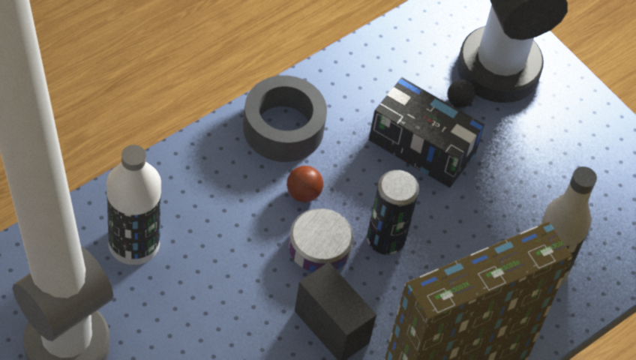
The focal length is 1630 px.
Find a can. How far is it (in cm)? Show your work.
Pixel: (392, 212)
Endpoints: (372, 208), (412, 217)
Size in pixels = sqrt((412 - 372)^2 + (217 - 208)^2) = 41 px
True size ≈ 5.2 cm
Distance from the camera = focal length * true size / size in pixels = 1630 * 5.2 / 41 = 206.7 cm
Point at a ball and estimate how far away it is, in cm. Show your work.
Pixel: (304, 184)
Endpoints: (286, 184), (322, 184)
Size in pixels = 322 - 286 = 36 px
True size ≈ 4.8 cm
Distance from the camera = focal length * true size / size in pixels = 1630 * 4.8 / 36 = 217.3 cm
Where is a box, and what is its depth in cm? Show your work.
Pixel: (425, 132)
Endpoints: (379, 104), (471, 158)
Size in pixels = sqrt((471 - 379)^2 + (158 - 104)^2) = 107 px
True size ≈ 15.0 cm
Distance from the camera = focal length * true size / size in pixels = 1630 * 15.0 / 107 = 228.5 cm
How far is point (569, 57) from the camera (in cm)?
241.0
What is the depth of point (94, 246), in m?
2.16
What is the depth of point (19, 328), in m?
2.08
